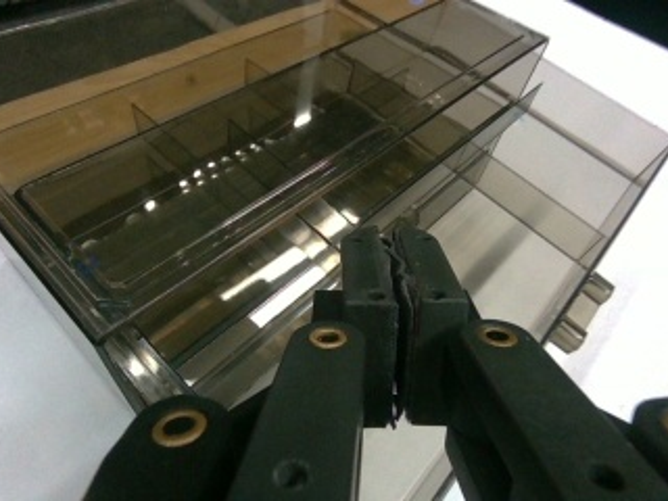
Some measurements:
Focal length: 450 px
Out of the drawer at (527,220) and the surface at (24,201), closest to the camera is the surface at (24,201).
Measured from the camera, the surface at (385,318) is 7.9 cm away.
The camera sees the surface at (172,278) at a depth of 11.1 cm.
